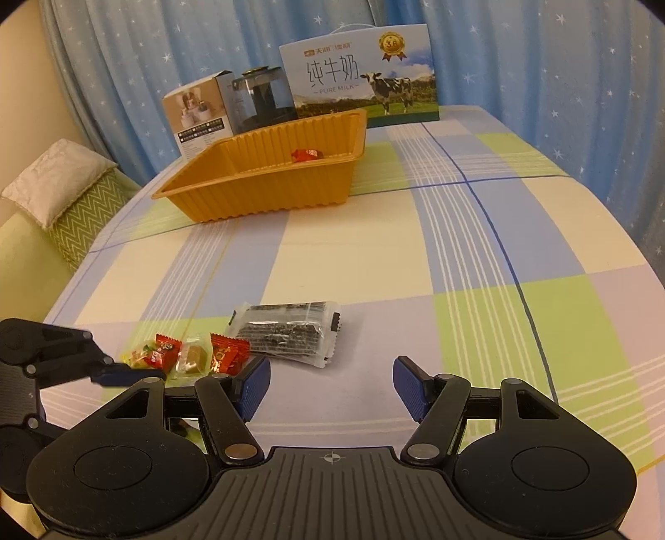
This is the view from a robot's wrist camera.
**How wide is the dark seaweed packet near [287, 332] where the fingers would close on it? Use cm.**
Just about 4.0cm.

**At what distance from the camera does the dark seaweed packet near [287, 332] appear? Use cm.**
21.1cm.

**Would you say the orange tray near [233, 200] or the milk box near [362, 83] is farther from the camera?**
The milk box is the farther one.

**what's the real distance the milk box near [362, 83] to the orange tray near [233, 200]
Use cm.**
It's about 34.5cm.

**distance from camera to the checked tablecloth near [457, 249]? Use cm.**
26.2cm from the camera.

